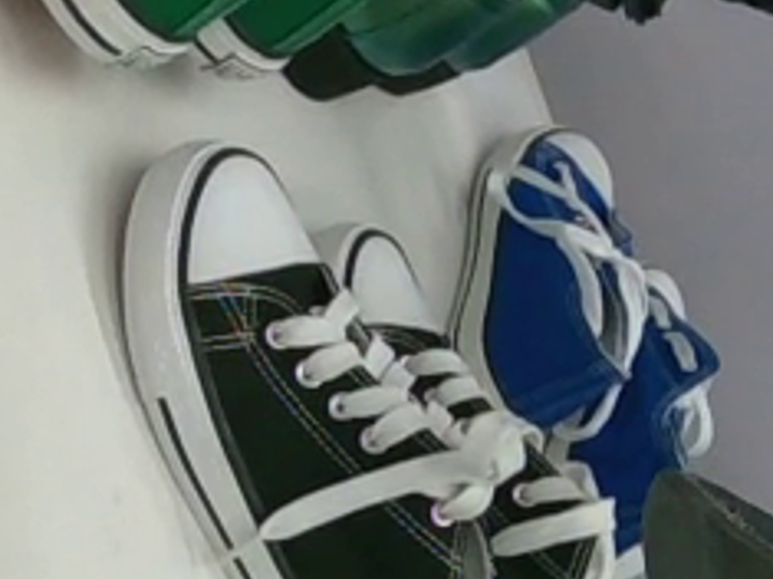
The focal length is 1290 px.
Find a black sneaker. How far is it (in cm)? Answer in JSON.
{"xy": [330, 488], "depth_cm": 43.1}
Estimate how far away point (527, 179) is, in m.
0.696
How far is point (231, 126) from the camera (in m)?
0.549
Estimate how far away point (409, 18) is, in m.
0.560
